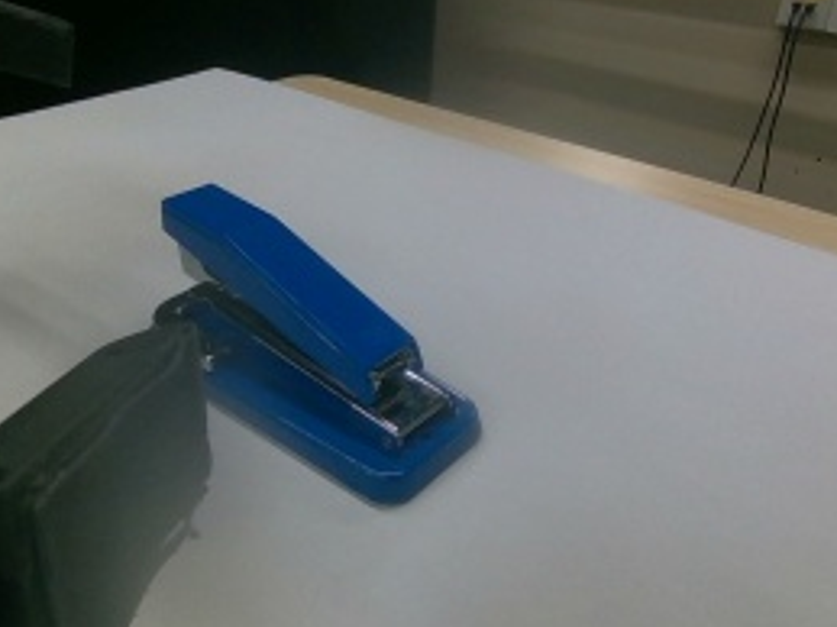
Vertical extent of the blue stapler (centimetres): 5.6
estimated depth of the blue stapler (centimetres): 23.8
